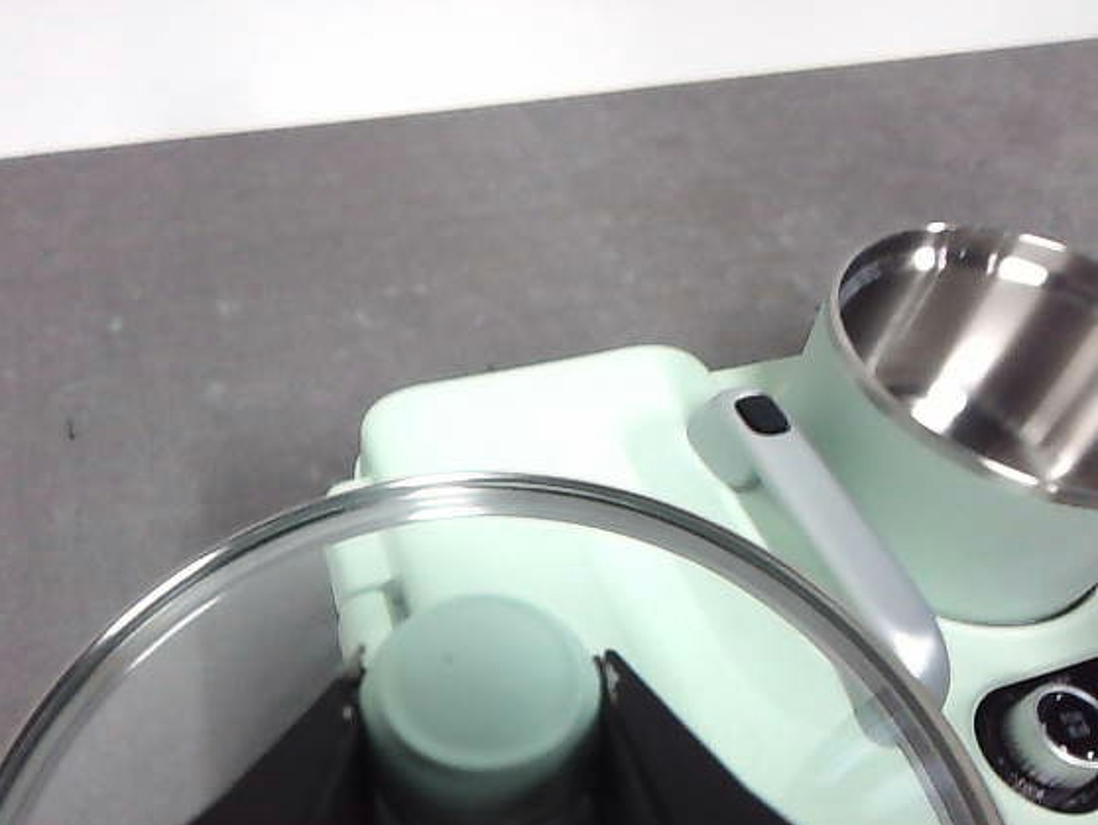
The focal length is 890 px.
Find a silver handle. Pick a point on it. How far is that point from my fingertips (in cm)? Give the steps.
Where the fingertips would meet: at (490, 688), depth ≈ 12.3 cm
Silver handle: at (740, 432), depth ≈ 34.1 cm
Forward = object depth - fingertip depth = 34.1 - 12.3 = 21.8 cm
Right of the fingertips ≈ 9.7 cm
Down from the fingertips ≈ -4.6 cm
Straight-line distance = √(forward² + right² + down²) = √(21.8² + 9.7² + (-4.6)²) = 24.3 cm
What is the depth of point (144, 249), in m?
0.579
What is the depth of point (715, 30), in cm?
74.4
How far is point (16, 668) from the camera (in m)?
0.391
